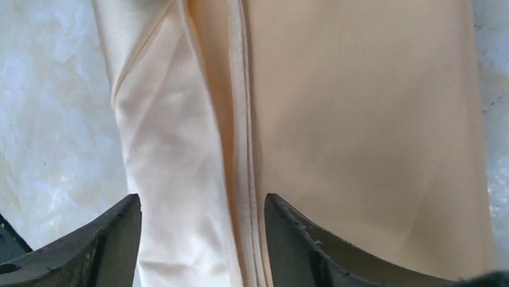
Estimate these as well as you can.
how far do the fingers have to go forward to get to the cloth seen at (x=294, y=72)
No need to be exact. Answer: 5 cm
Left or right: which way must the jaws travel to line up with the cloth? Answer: right
